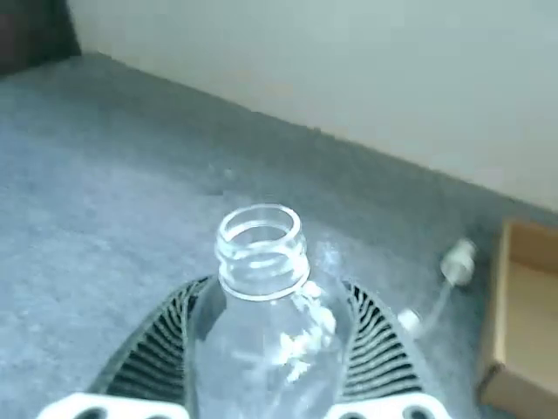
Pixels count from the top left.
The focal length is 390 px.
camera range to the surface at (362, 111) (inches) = 19
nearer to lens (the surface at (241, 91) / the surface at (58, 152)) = surface at (58, 152)
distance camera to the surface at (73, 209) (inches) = 15
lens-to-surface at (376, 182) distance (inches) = 18
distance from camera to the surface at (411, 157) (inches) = 19
